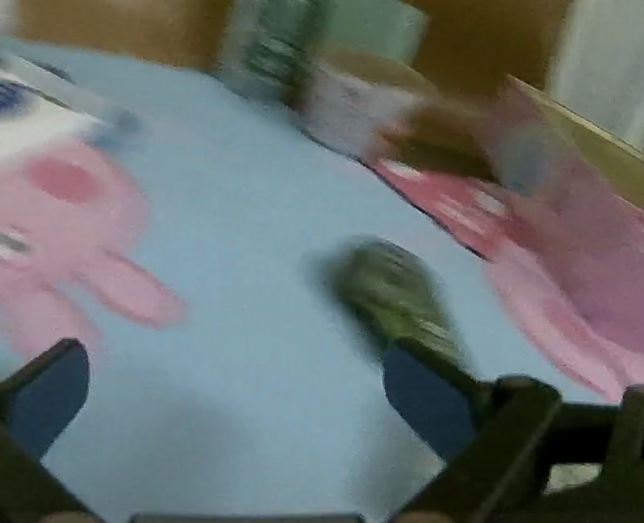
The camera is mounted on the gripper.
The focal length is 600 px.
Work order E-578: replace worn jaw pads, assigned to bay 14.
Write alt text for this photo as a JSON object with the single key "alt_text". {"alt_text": "Blurry view from a gripper above a light blue surface with pink cartoon figures, a dark green object near one jaw and several items along the far edge."}
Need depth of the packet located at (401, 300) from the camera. 24.0 cm
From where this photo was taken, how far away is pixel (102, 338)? 17.3 cm
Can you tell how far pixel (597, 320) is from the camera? 31.6 cm
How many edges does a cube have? A cube has 12 edges.
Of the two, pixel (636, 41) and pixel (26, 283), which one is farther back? pixel (636, 41)
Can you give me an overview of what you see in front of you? I see a light blue surface decorated with pink cartoon figures, with my two gripper jaws at the bottom of the view. A dark green object lies near the right jaw, and a whitish round container, some greenish items and a pink item sit farther back. The picture is quite blurred.
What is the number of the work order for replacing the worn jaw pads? The work order number is E-578.
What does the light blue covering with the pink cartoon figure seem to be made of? It seems to be made of soft fabric, though the blur makes that hard to confirm.
